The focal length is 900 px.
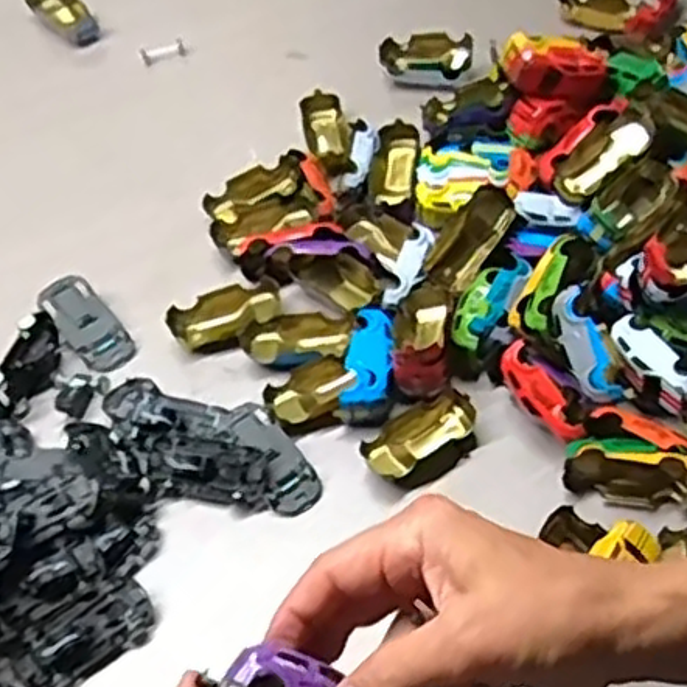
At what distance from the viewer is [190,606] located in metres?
0.45

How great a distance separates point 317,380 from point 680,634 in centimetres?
26.6

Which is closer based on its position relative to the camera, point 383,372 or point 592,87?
point 383,372

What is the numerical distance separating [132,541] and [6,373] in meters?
0.13

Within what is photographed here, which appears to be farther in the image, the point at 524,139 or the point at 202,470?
the point at 524,139

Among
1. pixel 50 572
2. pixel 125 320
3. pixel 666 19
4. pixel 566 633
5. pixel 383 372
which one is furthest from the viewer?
pixel 666 19

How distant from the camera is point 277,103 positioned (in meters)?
0.69

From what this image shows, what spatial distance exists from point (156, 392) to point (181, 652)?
14.6 cm

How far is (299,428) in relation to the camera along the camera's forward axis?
0.49 m

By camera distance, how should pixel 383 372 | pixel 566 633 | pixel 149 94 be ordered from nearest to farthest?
pixel 566 633, pixel 383 372, pixel 149 94

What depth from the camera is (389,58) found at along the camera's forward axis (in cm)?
67.2

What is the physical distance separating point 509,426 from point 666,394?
0.09 metres

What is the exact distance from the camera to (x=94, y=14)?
75.7 centimetres

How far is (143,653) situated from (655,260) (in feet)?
1.05

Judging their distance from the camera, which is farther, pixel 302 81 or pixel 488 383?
pixel 302 81

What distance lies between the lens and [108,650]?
0.43 metres

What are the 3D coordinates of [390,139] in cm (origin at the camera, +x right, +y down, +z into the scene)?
(3.4, -13.1, 61.4)

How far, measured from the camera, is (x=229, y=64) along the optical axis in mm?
718

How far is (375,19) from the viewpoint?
0.74 meters

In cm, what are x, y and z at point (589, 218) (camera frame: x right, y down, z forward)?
(14.5, -7.3, 52.6)

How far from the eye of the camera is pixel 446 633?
0.29 m

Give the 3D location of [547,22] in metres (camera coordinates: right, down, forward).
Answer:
(0.155, -0.237, 0.696)

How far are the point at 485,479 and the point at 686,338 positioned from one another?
0.441 feet
